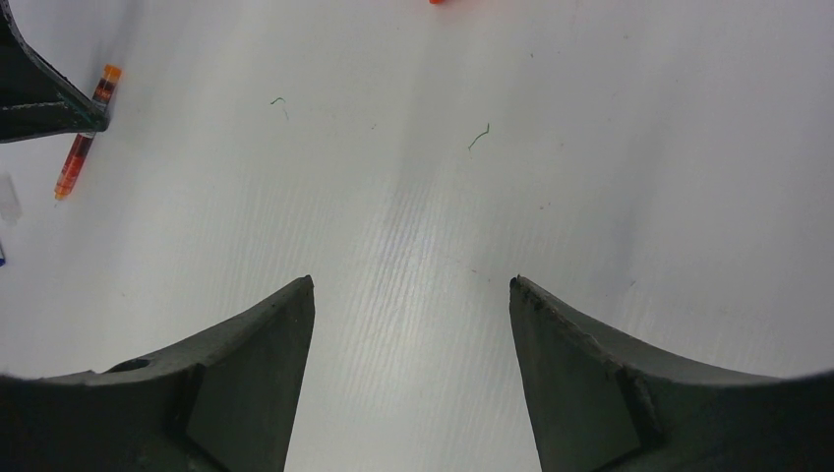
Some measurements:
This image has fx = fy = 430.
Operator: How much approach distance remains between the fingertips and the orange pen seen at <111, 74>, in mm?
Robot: 218 millimetres
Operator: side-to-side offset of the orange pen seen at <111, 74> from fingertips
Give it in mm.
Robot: 230 millimetres left
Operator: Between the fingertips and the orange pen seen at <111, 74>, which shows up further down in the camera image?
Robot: the fingertips
